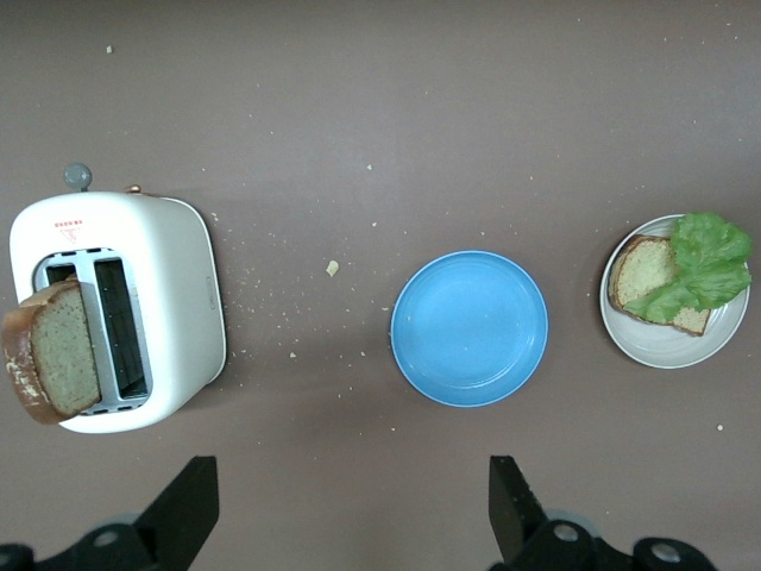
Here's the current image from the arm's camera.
Q1. Which object has the smaller distance to the gripper's fingertips, the toaster or the blue plate seen at (x=469, y=320)?
a: the toaster b: the blue plate
A1. a

Q2. Image-space vertical direction needed to move the bread slice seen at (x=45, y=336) onto the toaster: up or down?
a: up b: down
A2. a

Q3. Which way along the image's horizontal axis does the bread slice need to go to meet the blue plate seen at (x=469, y=320)? Select left or right.
a: right b: left
A3. a

Q4. To reach the blue plate seen at (x=469, y=320), which is stationary, would the bread slice move closer to the camera or farther from the camera?
a: farther b: closer
A4. a

